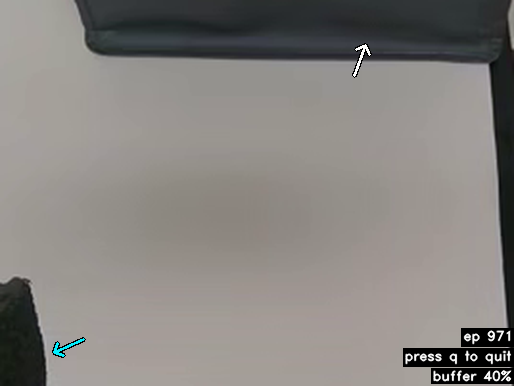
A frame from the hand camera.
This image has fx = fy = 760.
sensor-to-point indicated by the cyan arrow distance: 18.3 in
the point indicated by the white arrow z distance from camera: 21.4 in
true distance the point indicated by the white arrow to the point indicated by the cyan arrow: 11.6 in
